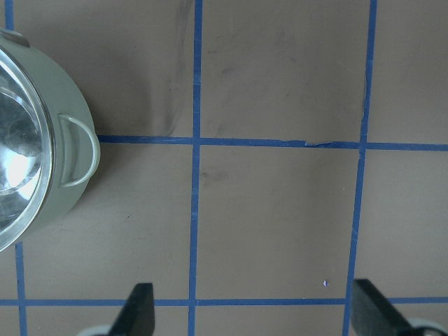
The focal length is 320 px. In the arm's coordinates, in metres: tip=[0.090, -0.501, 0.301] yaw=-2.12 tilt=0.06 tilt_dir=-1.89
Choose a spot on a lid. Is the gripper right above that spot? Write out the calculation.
Lid: at (25, 148)
Spot straight below the gripper: (223, 192)
Offset right in the image ≈ -0.243 m
Offset up in the image ≈ 0.067 m
Image right, in the arm's axes = (cos(yaw), sin(yaw)) = (cos(-2.12), sin(-2.12)) = (-0.522, -0.853)
Image up, in the arm's axes = (-sin(yaw), cos(yaw)) = (0.853, -0.522)
Move = offset right · image right + offset up · image up = -0.243 · (-0.522, -0.853) + 0.067 · (0.853, -0.522) = (0.184, 0.172) m
New position = tip + move = (0.090, -0.501) + (0.184, 0.172) = (0.274, -0.329) m
Length of the move = √(0.184² + 0.172²) = 0.252 m
Lined up (within 0.02 m)? 0.252 ≥ 0.02, so no
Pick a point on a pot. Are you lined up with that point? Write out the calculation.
Pot: at (49, 140)
Spot straight below the gripper: (223, 192)
Offset right in the image ≈ -0.167 m
Offset up in the image ≈ 0.076 m
Image right, in the arm's axes = (cos(yaw), sin(yaw)) = (cos(-2.12), sin(-2.12)) = (-0.522, -0.853)
Image up, in the arm's axes = (-sin(yaw), cos(yaw)) = (0.853, -0.522)
Move = offset right · image right + offset up · image up = -0.167 · (-0.522, -0.853) + 0.076 · (0.853, -0.522) = (0.152, 0.103) m
New position = tip + move = (0.090, -0.501) + (0.152, 0.103) = (0.242, -0.398) m
Length of the move = √(0.152² + 0.103²) = 0.184 m
Lined up (within 0.02 m)? 0.184 ≥ 0.02, so no
